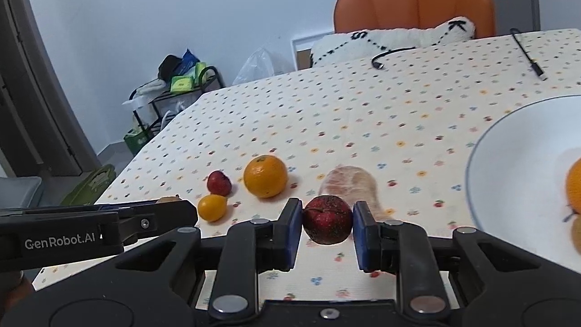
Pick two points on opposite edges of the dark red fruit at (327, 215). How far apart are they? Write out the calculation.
Actual size: about 2.0 cm
Opposite edges: (327, 194), (327, 245)
Size in pixels = 245 - 194 = 51 px
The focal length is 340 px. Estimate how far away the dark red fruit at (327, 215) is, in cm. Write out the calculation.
Depth = focal length * actual size / size in pixels = 340 * 2.0 / 51 = 13.3 cm
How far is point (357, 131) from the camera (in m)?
0.36
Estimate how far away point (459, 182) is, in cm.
24.9
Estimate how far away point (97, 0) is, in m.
1.82
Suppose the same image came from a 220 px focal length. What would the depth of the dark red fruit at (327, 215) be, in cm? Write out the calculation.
Depth = focal length * actual size / size in pixels = 220 * 2.0 / 51 = 8.6 cm
